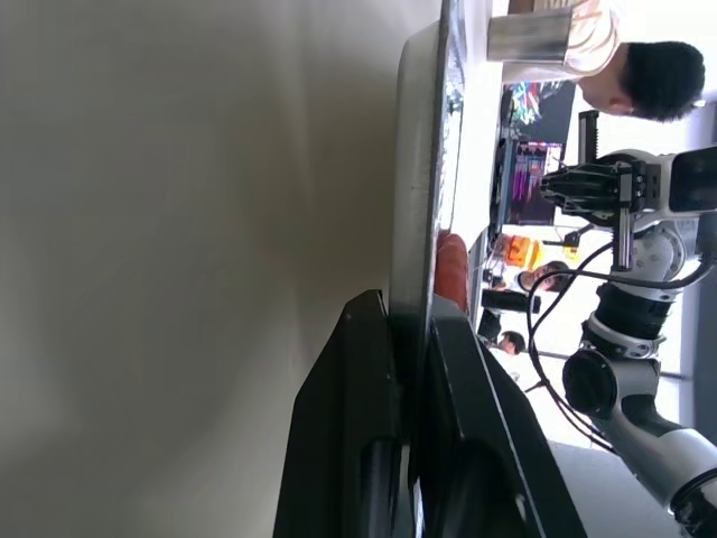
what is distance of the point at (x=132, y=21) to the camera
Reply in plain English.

6.6 cm.

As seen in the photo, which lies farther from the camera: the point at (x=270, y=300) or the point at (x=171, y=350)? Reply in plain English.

The more distant is the point at (x=270, y=300).

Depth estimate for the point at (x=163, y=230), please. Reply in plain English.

Close to 7.6 cm.

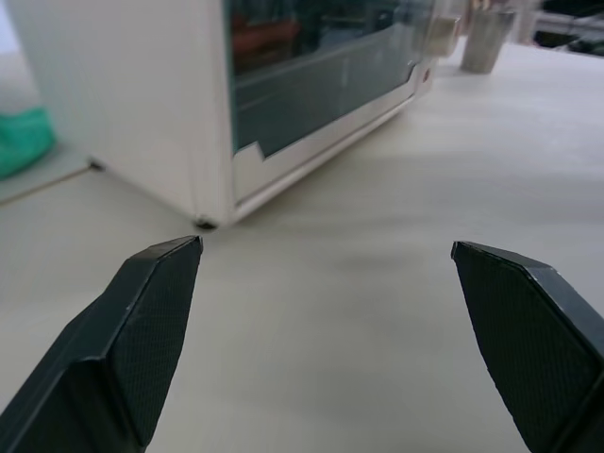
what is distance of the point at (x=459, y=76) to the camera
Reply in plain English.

51.3 cm.

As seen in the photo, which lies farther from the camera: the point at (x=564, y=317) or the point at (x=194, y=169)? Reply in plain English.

The more distant is the point at (x=194, y=169).

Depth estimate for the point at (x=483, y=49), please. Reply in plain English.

Close to 50.7 cm.

